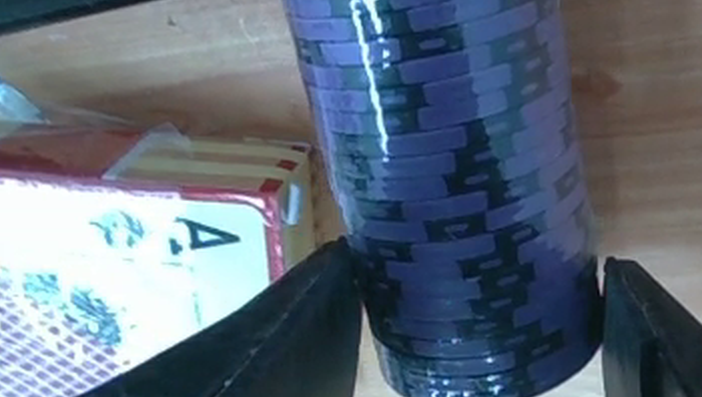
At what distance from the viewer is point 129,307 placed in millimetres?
175

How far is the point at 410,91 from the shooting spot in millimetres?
118

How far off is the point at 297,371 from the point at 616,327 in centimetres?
4.6

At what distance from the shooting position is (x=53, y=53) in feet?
0.613

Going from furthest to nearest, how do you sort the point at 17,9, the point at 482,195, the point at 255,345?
1. the point at 17,9
2. the point at 482,195
3. the point at 255,345

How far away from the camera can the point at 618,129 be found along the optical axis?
145mm

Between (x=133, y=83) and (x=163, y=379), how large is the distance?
0.101 meters

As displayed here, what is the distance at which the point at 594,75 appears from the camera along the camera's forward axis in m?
0.142

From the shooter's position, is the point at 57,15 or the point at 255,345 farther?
the point at 57,15

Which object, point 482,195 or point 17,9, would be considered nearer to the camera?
point 482,195

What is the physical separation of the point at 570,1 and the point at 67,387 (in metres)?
0.128

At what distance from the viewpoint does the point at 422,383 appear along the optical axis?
0.138 m

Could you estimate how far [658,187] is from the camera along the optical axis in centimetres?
14.7

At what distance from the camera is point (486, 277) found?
127 millimetres

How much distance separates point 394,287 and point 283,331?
29 millimetres

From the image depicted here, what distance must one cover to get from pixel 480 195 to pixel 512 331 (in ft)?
0.075

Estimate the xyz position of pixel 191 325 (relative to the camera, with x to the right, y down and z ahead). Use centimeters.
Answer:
(-2.9, 2.4, 17.4)

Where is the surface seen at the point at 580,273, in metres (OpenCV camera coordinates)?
(0.037, 0.012, 0.134)

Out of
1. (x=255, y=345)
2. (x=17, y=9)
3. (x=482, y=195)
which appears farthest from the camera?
(x=17, y=9)

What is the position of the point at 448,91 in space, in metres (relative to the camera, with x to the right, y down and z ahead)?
(0.014, -0.015, 0.117)

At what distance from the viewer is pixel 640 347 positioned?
0.096 meters

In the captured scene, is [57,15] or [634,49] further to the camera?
[57,15]

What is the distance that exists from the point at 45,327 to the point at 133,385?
97 millimetres
